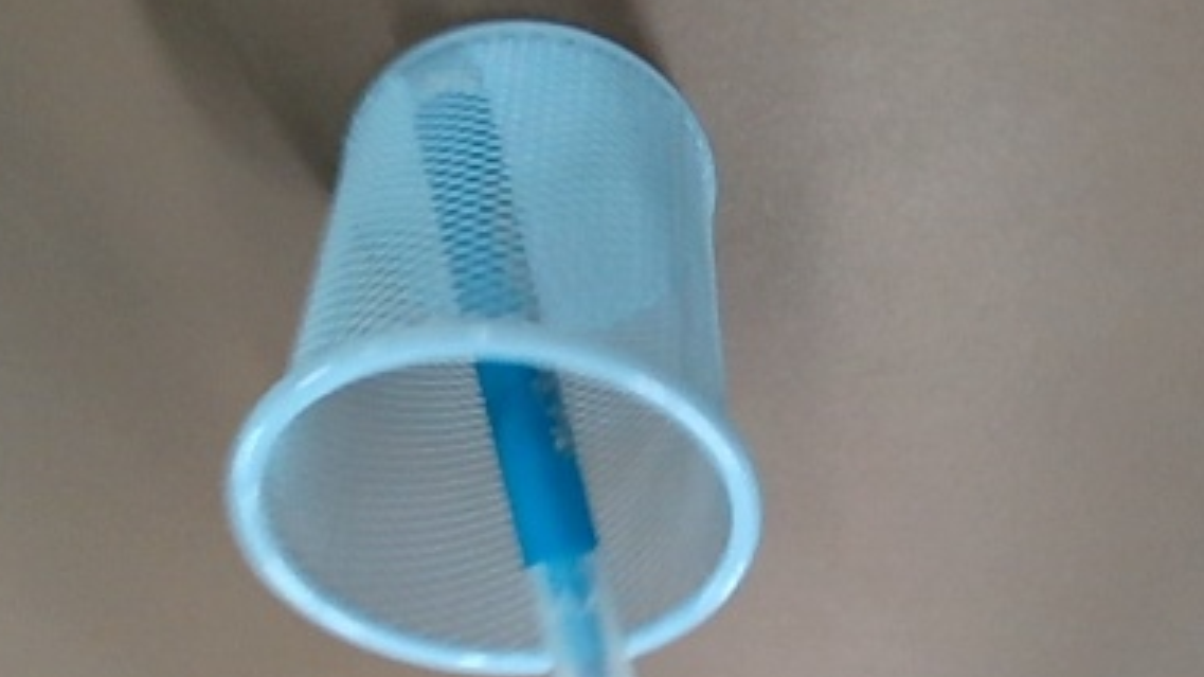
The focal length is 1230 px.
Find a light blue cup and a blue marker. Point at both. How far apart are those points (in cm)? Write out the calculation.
Light blue cup: pixel (554, 176), depth ≈ 20.8 cm
Blue marker: pixel (525, 440), depth ≈ 22.7 cm
Offset in the image plane ≈ 4.4 cm
Depth offset = 22.7 - 20.8 = 1.9 cm
Total distance = √(offset in the image plane² + depth offset²) = √(4.4² + 1.9²) = 4.8 cm
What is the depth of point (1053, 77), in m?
0.249
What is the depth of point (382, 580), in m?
0.243
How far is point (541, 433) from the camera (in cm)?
22.7
